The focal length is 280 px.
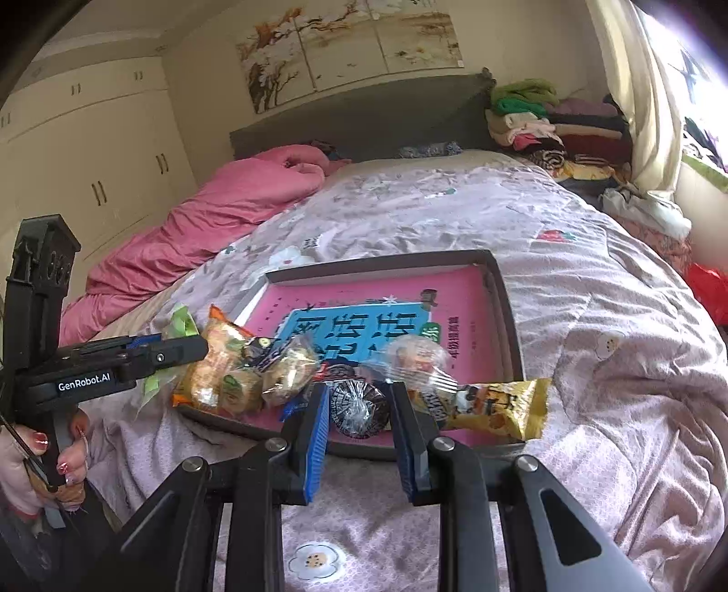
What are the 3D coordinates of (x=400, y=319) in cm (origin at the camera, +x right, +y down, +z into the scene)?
(4.0, 0.1, 27.5)

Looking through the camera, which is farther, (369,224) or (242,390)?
(369,224)

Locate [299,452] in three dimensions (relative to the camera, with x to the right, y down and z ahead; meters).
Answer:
(-0.018, 0.040, 0.076)

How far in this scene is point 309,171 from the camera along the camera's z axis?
1.067 metres

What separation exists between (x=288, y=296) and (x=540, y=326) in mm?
300

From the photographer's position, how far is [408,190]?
713 millimetres

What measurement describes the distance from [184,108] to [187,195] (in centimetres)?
100.6

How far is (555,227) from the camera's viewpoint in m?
0.377

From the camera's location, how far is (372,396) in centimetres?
12.0

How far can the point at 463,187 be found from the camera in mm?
672

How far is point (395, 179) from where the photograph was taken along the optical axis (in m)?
0.829

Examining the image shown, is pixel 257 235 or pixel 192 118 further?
pixel 192 118

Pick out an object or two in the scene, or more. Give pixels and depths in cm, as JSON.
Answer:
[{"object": "orange bag", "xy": [212, 364], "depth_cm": 22.6}, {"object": "pink duvet", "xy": [219, 223], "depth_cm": 71.3}, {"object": "yellow packet", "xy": [498, 405], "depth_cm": 13.0}]

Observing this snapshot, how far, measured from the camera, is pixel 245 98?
1768 mm

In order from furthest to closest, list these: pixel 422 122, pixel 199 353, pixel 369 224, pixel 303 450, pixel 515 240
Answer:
pixel 422 122
pixel 369 224
pixel 515 240
pixel 199 353
pixel 303 450

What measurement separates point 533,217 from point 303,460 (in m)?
0.538

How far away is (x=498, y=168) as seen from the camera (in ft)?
2.593

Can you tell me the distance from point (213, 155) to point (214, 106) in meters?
0.529
